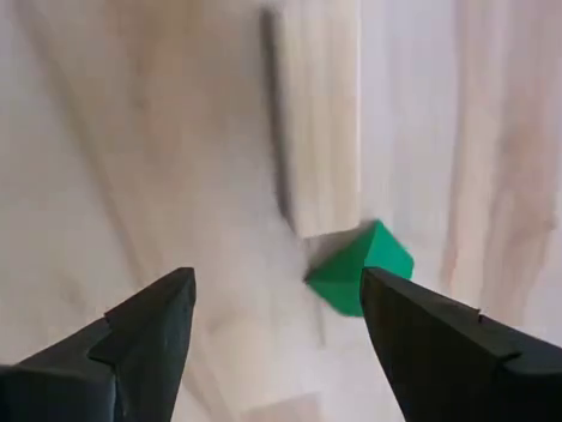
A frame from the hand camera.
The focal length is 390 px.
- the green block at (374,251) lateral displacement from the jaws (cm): 4.0 to the right
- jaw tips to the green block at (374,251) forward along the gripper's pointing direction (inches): 1.7
